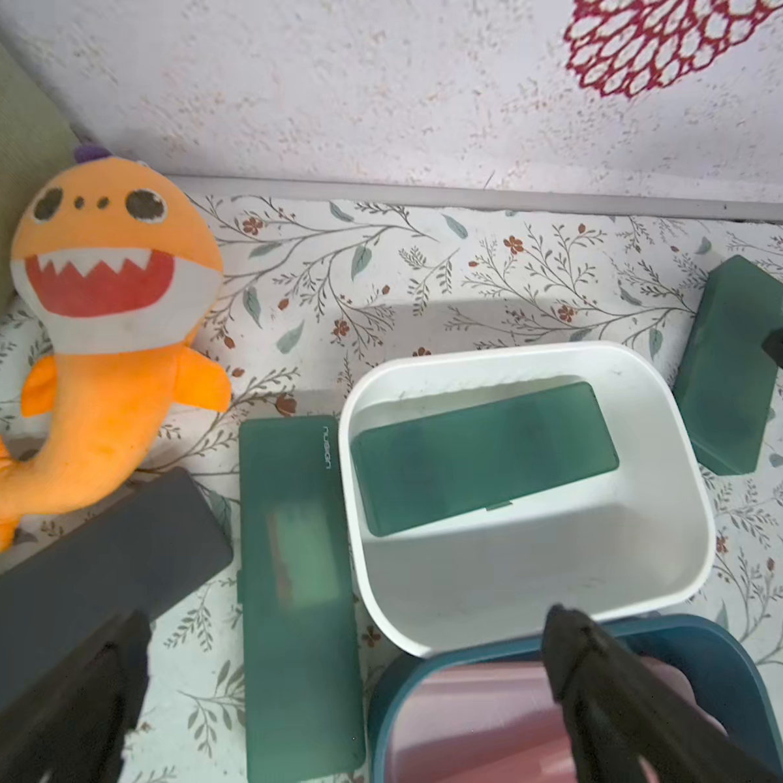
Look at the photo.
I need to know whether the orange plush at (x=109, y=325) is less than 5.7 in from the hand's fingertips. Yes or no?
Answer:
No.
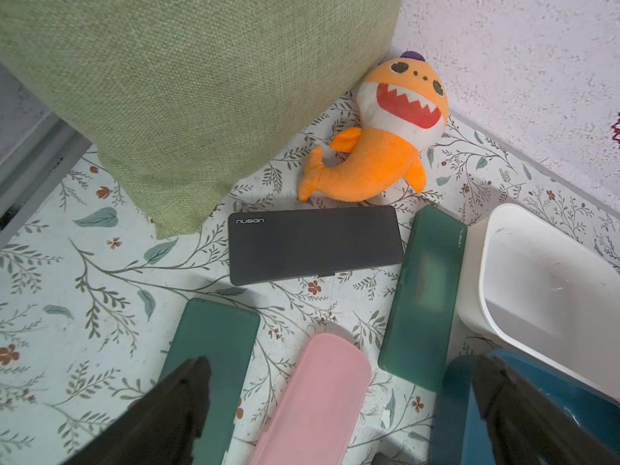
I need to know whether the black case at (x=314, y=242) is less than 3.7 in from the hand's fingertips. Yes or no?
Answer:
No.
